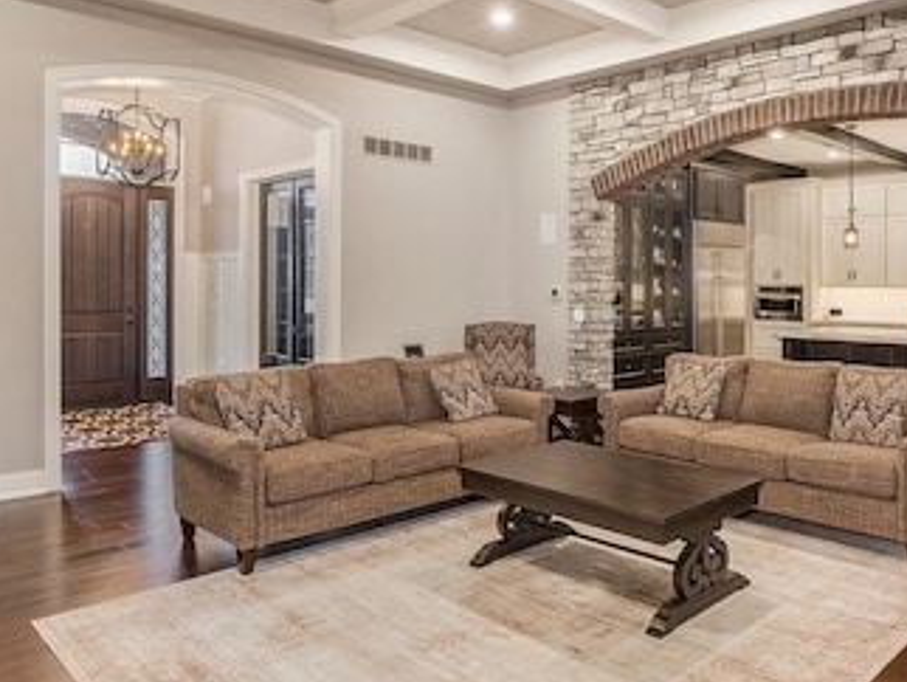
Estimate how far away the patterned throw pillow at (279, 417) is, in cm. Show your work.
Edge pixels: (281, 376), (281, 447)
Physical span ≈ 36.9 cm
Span in pixels = 447 - 376 = 71 px
Focal length ≈ 830 px
Distance from the camera = focal length · physical span / span in pixels = 830 · 36.9 / 71 = 431.4 cm
